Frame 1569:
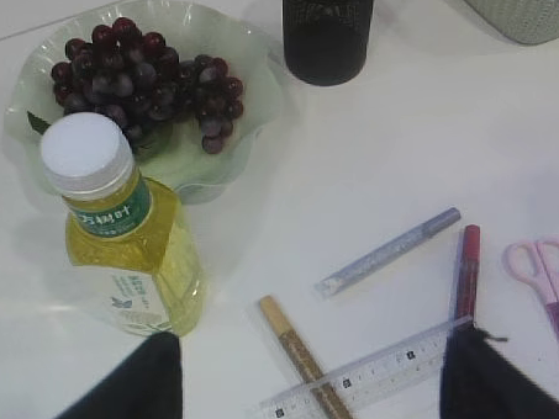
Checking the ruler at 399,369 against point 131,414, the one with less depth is point 131,414.
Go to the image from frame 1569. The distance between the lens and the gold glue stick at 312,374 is 43.1 centimetres.
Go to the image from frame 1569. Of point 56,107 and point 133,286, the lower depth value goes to point 133,286.
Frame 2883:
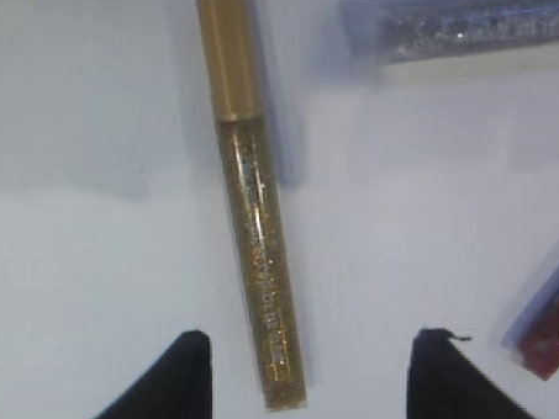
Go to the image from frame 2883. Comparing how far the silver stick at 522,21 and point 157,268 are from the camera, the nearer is the silver stick at 522,21.
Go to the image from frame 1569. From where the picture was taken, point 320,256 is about 48.1 centimetres away.
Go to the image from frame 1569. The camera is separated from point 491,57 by 57.9 centimetres.
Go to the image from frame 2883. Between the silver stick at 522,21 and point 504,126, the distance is 3.2 centimetres.
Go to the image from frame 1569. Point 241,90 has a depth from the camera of 51.7 centimetres.
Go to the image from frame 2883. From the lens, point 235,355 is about 20.0 centimetres away.
